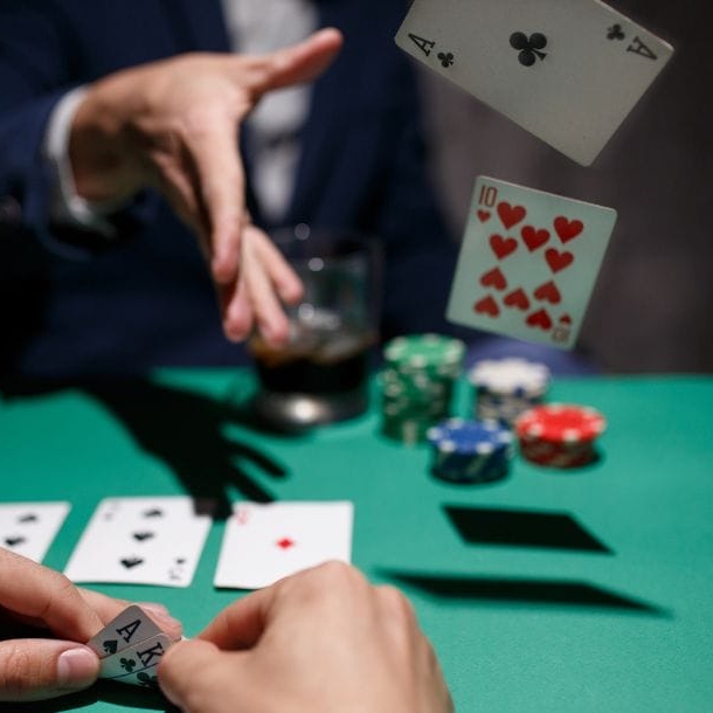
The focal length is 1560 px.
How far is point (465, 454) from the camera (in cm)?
67.9
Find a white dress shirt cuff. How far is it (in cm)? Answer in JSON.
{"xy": [63, 173], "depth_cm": 82.6}
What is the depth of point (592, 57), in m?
0.538
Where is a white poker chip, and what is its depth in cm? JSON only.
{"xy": [511, 376], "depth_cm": 75.6}
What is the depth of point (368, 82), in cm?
97.6
